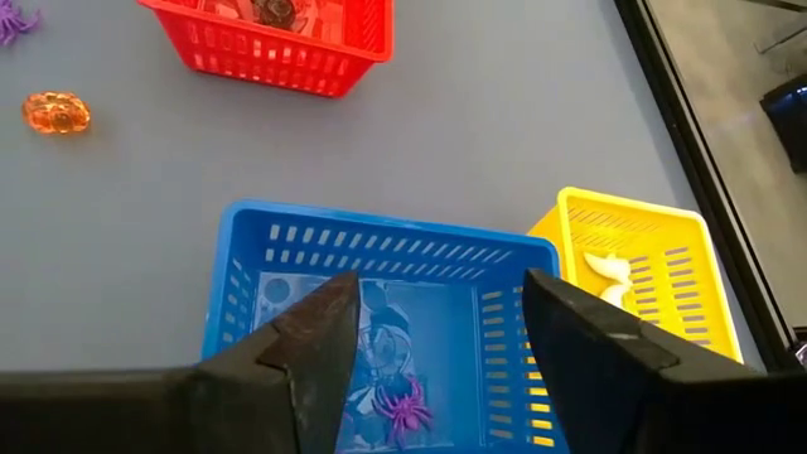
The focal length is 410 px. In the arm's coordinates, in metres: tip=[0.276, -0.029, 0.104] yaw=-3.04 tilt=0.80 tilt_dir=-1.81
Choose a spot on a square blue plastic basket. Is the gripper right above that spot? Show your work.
Square blue plastic basket: pixel (380, 331)
Spot straight below the gripper: (350, 339)
Offset right in the picture ≈ 0.016 m
Offset up in the picture ≈ 0.005 m
Picture right, in the arm's axes = (cos(yaw), sin(yaw)) = (cos(-3.04), sin(-3.04)) = (-0.995, -0.101)
Picture up, in the arm's axes = (-sin(yaw), cos(yaw)) = (0.101, -0.995)
Move = offset right × picture right + offset up × picture up = 0.016 × (-0.995, -0.101) + 0.005 × (0.101, -0.995) = (-0.015, -0.007) m
New position = tip + move = (0.276, -0.029) + (-0.015, -0.007) = (0.261, -0.036) m
Length of the move = √((-0.015)² + (-0.007)²) = 0.017 m
Lined up (within 0.02 m)? 0.017 < 0.02, so yes
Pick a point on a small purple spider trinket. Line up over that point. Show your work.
Small purple spider trinket: pixel (401, 406)
Spot straight below the gripper: (350, 339)
Offset right in the picture ≈ 0.027 m
Offset up in the picture ≈ -0.031 m
Picture right, in the arm's axes = (cos(yaw), sin(yaw)) = (cos(-3.04), sin(-3.04)) = (-0.995, -0.101)
Picture up, in the arm's axes = (-sin(yaw), cos(yaw)) = (0.101, -0.995)
Move = offset right × picture right + offset up × picture up = 0.027 × (-0.995, -0.101) + (-0.031) × (0.101, -0.995) = (-0.030, 0.028) m
New position = tip + move = (0.276, -0.029) + (-0.030, 0.028) = (0.246, -0.001) m
Length of the move = √((-0.030)² + 0.028²) = 0.041 m
Lined up to begin with (within 0.02 m)? 0.041 ≥ 0.02, so no
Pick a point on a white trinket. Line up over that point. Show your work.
White trinket: pixel (612, 270)
Spot straight below the gripper: (350, 339)
Offset right in the picture ≈ 0.174 m
Offset up in the picture ≈ 0.051 m
Picture right, in the arm's axes = (cos(yaw), sin(yaw)) = (cos(-3.04), sin(-3.04)) = (-0.995, -0.101)
Picture up, in the arm's axes = (-sin(yaw), cos(yaw)) = (0.101, -0.995)
Move = offset right × picture right + offset up × picture up = 0.174 × (-0.995, -0.101) + 0.051 × (0.101, -0.995) = (-0.168, -0.068) m
New position = tip + move = (0.276, -0.029) + (-0.168, -0.068) = (0.108, -0.097) m
Length of the move = √((-0.168)² + (-0.068)²) = 0.181 m
Lined up to begin with (within 0.02 m)? 0.181 ≥ 0.02, so no
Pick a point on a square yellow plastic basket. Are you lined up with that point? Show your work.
Square yellow plastic basket: pixel (643, 266)
Spot straight below the gripper: (350, 339)
Offset right in the picture ≈ 0.198 m
Offset up in the picture ≈ 0.054 m
Picture right, in the arm's axes = (cos(yaw), sin(yaw)) = (cos(-3.04), sin(-3.04)) = (-0.995, -0.101)
Picture up, in the arm's axes = (-sin(yaw), cos(yaw)) = (0.101, -0.995)
Move = offset right × picture right + offset up × picture up = 0.198 × (-0.995, -0.101) + 0.054 × (0.101, -0.995) = (-0.192, -0.074) m
New position = tip + move = (0.276, -0.029) + (-0.192, -0.074) = (0.084, -0.103) m
Length of the move = √((-0.192)² + (-0.074)²) = 0.206 m
Lined up (within 0.02 m)? 0.206 ≥ 0.02, so no
